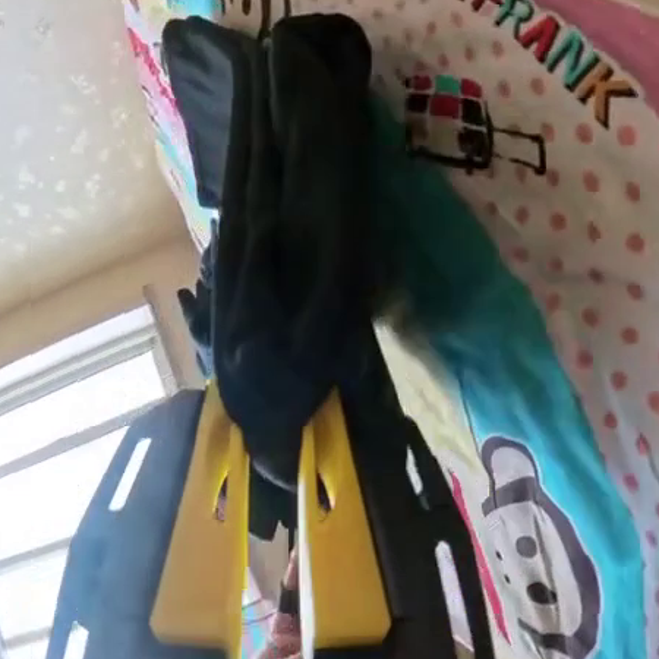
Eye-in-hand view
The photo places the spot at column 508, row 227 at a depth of 0.187 m.
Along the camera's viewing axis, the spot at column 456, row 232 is 0.222 m out.
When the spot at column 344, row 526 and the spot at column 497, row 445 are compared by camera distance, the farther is the spot at column 497, row 445.
